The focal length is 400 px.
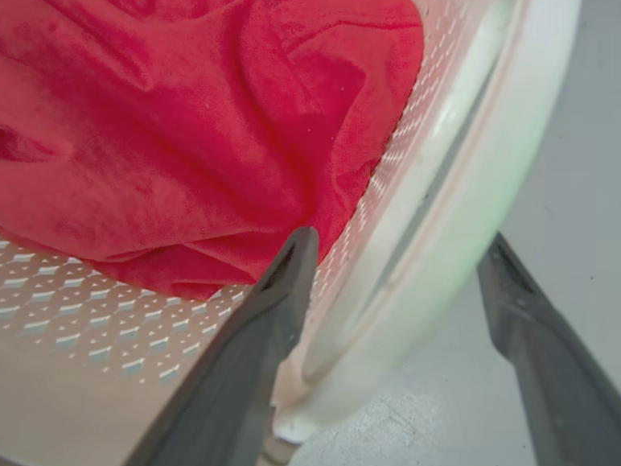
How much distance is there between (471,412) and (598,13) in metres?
0.268

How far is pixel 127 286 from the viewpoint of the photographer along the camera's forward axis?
8.19 inches

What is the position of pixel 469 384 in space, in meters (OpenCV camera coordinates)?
(0.101, 0.097, 0.245)

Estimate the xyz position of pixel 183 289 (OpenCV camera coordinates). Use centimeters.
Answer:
(-5.9, 2.6, 20.4)

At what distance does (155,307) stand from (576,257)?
24.9 centimetres

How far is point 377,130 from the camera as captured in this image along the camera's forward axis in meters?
0.180

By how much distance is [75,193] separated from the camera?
6.90 inches

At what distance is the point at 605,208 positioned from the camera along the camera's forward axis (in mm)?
229

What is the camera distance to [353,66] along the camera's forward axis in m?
0.178

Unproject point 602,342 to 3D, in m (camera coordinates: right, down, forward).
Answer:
(0.197, 0.076, 0.241)

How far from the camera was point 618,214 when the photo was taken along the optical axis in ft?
0.748

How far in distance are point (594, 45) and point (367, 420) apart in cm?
28.2

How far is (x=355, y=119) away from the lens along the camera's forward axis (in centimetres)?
17.8

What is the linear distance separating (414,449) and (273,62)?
243 millimetres

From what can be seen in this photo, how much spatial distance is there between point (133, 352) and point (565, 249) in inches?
9.84

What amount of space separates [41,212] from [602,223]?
11.88 inches

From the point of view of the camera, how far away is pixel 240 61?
0.188 metres

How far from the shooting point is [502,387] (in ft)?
0.791
